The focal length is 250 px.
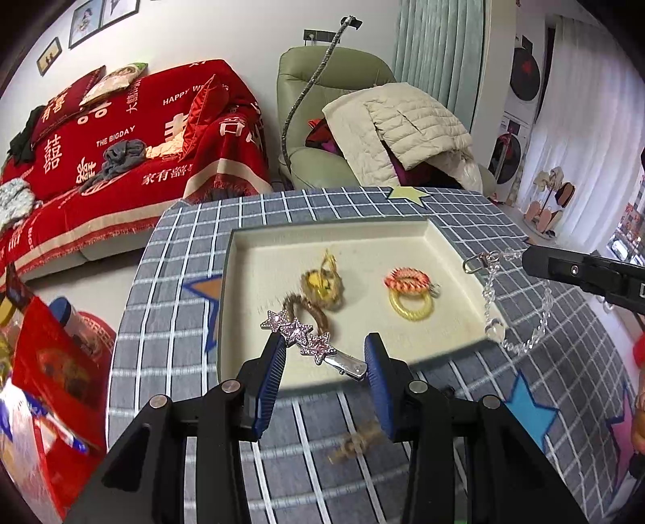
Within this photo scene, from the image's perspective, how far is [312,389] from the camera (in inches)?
6.98

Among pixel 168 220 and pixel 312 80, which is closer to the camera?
pixel 168 220

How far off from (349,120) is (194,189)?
59.5 cm

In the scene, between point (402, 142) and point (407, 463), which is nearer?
point (407, 463)

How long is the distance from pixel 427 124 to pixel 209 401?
826 mm

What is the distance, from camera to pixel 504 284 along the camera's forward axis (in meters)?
0.308

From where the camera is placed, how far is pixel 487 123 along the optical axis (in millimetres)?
1044

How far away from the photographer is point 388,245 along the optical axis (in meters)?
0.350

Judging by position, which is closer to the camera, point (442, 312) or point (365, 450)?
point (365, 450)

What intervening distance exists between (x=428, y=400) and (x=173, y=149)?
1.401 meters

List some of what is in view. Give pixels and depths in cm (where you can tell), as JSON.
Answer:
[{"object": "pink star hair clip", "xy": [313, 346], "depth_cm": 12.6}, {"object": "cream tray", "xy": [250, 282], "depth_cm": 28.1}, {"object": "bracelet", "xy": [508, 318]}, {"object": "tan hair clip", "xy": [355, 441], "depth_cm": 16.6}]

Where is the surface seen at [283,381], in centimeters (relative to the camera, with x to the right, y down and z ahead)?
(-3.7, 9.2, 20.2)

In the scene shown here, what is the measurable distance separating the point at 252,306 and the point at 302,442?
0.148m

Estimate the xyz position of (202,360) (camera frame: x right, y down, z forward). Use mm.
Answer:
(-118, 81, 208)

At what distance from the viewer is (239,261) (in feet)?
0.988

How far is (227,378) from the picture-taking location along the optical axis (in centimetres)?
17.9

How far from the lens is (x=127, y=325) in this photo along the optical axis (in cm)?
21.7

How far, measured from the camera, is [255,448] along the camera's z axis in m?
0.157
